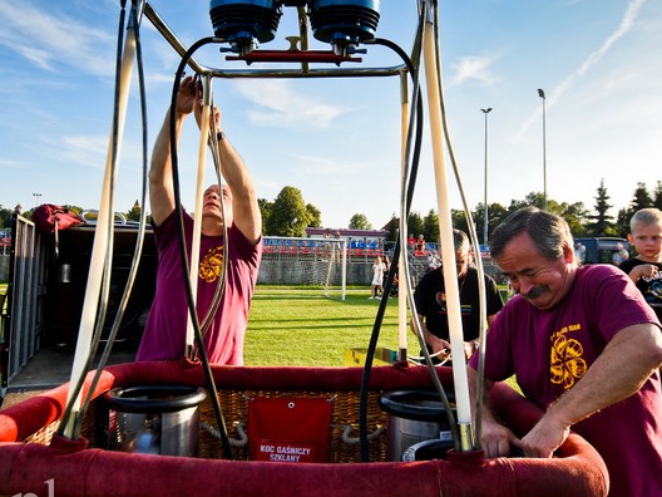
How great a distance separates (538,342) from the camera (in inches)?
84.2

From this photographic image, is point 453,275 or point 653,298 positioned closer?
point 453,275

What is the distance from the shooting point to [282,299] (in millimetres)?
21967

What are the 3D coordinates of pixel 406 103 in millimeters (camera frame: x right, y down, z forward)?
(299, -574, 2350)

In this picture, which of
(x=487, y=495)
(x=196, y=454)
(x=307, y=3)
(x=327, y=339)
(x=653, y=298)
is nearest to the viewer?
(x=487, y=495)

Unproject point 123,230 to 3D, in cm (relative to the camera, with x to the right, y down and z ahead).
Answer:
(-223, -20, 635)

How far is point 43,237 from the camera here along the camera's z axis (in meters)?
6.51

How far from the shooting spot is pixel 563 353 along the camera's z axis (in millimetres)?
2028

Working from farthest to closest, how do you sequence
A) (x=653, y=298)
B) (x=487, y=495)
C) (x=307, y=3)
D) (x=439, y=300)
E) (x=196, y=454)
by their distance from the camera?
1. (x=439, y=300)
2. (x=653, y=298)
3. (x=196, y=454)
4. (x=307, y=3)
5. (x=487, y=495)

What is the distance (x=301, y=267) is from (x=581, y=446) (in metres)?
31.3

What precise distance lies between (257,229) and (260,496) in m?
2.46

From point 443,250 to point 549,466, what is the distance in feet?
1.68

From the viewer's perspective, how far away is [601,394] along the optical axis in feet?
5.41

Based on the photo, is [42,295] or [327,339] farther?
[327,339]

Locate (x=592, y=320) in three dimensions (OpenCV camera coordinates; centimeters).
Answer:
(84, 23, 196)

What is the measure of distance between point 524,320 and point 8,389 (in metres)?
4.12

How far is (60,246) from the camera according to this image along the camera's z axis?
23.5 ft

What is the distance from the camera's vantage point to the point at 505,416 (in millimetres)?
2099

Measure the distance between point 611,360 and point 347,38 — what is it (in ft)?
3.74

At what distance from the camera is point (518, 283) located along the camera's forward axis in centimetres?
213

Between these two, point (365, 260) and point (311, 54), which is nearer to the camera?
point (311, 54)

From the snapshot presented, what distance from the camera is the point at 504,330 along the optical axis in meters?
2.34

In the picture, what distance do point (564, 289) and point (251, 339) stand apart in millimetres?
9503
